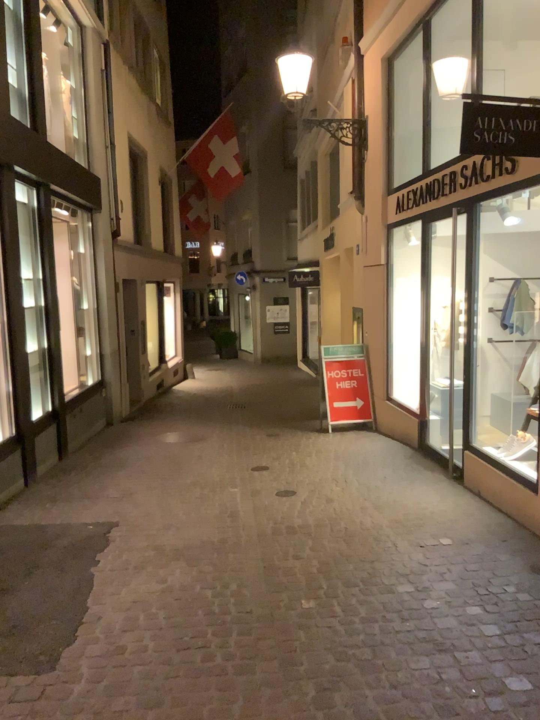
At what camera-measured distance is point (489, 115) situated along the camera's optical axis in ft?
11.5

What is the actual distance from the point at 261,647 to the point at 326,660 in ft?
1.06

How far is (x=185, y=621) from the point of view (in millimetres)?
3098

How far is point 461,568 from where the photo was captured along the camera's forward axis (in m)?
3.62

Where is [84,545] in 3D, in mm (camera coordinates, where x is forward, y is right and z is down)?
(4160, -1278, 1341)

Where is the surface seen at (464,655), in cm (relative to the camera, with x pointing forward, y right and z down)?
(272, 89, 137)

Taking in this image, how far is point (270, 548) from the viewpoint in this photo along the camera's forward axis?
4059 millimetres

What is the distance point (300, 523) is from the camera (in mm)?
4531

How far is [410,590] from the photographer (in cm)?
336

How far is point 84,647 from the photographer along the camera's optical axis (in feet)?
9.45

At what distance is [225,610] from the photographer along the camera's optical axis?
10.5 ft

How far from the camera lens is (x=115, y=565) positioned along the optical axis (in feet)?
12.5

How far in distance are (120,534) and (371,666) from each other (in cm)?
227

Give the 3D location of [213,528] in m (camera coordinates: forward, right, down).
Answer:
(4.44, -0.41, 1.31)
